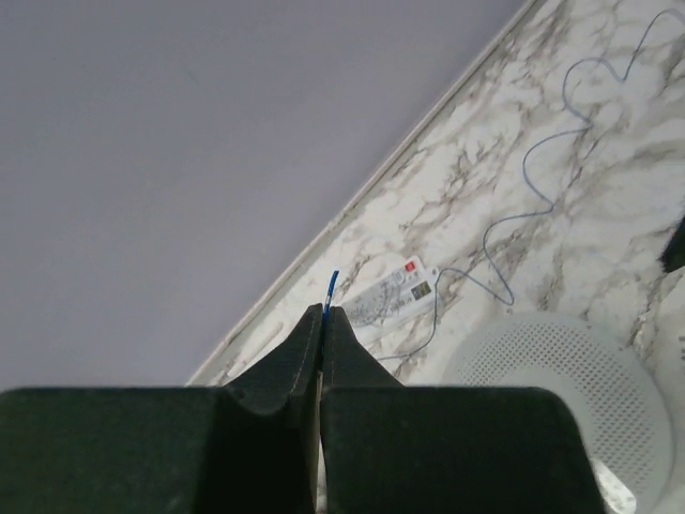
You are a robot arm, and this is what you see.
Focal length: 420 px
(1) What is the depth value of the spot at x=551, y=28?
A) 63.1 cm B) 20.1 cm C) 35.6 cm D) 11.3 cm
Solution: A
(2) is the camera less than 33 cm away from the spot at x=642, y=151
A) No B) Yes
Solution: A
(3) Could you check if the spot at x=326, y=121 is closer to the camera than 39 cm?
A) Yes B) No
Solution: B
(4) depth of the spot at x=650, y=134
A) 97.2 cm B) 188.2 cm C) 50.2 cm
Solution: C
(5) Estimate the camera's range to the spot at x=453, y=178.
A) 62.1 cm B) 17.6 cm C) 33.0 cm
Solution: A
